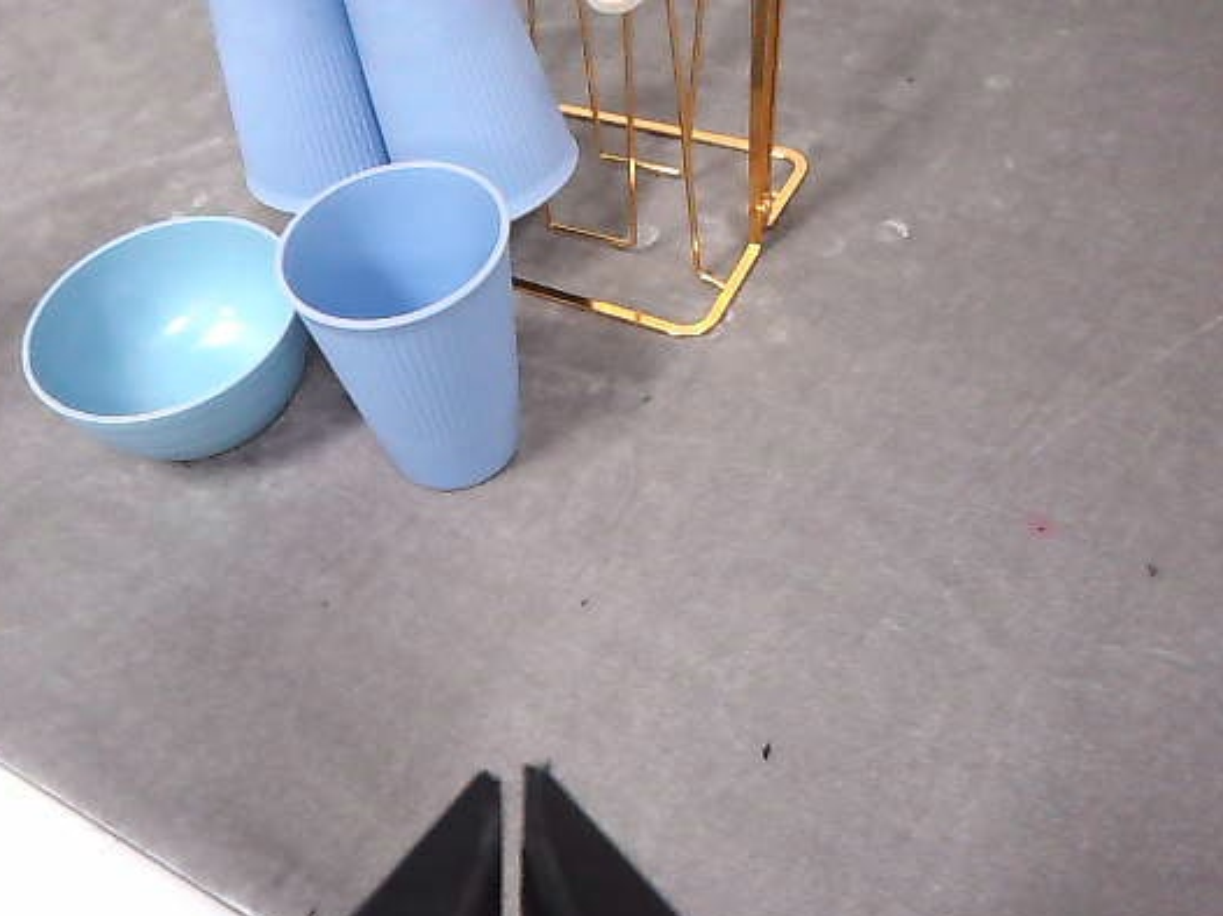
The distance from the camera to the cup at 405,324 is 336 millimetres.
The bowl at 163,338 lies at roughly 488 millimetres from the camera.
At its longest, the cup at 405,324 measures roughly 120 millimetres.
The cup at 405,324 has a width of 70 millimetres.
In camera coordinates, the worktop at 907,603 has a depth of 371 millimetres.
